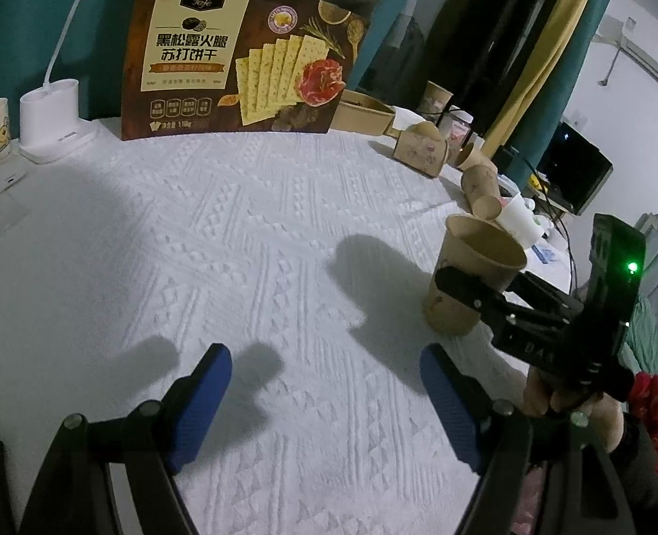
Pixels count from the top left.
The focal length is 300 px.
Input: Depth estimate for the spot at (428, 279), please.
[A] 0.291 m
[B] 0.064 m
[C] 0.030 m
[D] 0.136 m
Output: [A]
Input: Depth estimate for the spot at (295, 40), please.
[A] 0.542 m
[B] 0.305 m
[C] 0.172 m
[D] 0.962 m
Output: [B]
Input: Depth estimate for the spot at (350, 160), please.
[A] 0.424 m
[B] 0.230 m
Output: [A]
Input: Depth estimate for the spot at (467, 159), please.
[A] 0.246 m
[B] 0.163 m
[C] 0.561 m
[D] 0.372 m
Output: [C]
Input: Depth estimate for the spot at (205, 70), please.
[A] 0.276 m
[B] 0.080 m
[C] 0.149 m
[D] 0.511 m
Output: [A]
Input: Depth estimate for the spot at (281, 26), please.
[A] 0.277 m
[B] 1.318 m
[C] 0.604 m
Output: [A]
